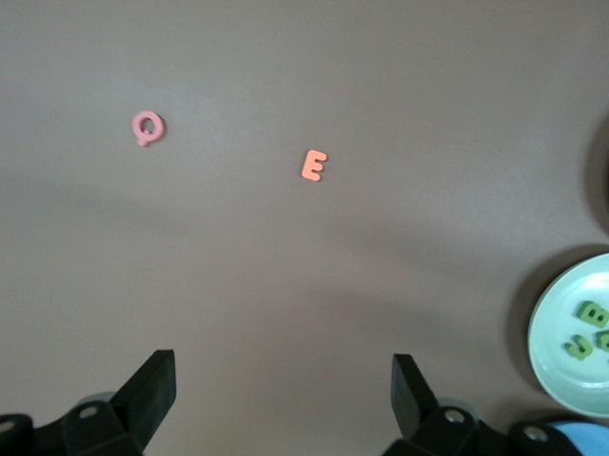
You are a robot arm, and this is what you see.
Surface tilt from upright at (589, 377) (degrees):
87
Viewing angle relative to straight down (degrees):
8
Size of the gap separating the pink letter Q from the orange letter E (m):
0.158
